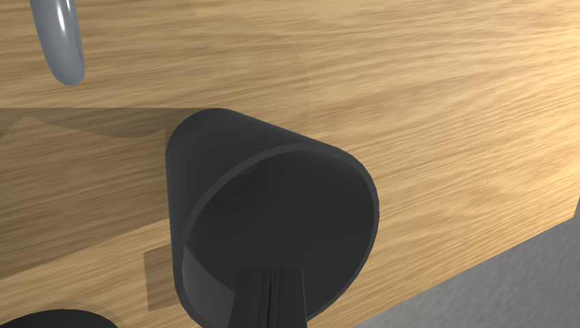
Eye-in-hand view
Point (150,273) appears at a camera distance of 10 inches.
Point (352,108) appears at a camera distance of 11 inches.
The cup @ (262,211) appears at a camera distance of 9 inches.
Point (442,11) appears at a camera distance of 11 inches.
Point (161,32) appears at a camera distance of 8 inches.
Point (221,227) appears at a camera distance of 9 inches.
